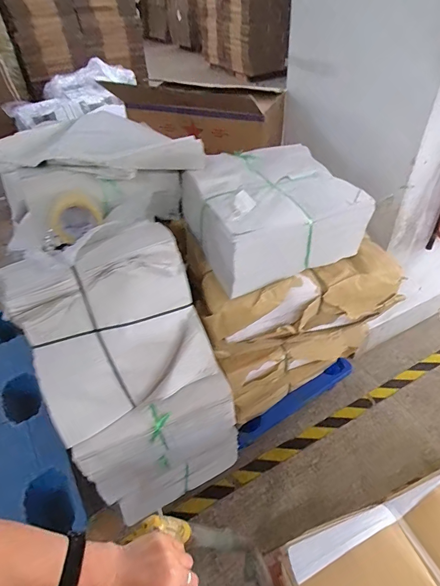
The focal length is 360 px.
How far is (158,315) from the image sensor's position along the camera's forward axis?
813 mm

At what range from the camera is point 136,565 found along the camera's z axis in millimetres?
447

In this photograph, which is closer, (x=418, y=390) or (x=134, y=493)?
(x=134, y=493)

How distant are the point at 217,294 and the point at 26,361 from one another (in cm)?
112.8

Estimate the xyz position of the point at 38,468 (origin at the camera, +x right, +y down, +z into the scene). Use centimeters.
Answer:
(-64.5, 62.4, 126.2)

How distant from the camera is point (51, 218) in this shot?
0.865 metres

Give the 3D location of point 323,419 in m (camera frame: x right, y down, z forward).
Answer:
(0.431, 0.531, 1.486)

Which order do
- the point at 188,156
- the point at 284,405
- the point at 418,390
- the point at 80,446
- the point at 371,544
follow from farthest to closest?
the point at 418,390 → the point at 284,405 → the point at 188,156 → the point at 80,446 → the point at 371,544

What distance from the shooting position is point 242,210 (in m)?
0.816

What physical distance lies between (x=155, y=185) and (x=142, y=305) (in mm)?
327

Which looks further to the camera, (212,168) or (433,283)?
(433,283)

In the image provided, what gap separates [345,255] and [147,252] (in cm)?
53.0

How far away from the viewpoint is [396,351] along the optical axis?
1718mm

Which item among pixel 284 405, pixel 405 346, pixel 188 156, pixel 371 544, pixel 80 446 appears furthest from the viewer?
pixel 405 346

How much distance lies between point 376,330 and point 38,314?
1469 mm

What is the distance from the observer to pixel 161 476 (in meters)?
1.034

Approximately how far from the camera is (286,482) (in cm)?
131.1

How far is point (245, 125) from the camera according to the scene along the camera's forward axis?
1.320 m

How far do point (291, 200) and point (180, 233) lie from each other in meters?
0.334

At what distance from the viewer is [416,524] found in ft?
2.003

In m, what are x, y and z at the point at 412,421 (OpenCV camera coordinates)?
(0.790, 0.528, 1.461)

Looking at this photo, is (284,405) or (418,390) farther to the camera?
(418,390)

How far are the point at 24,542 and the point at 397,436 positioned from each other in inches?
54.84
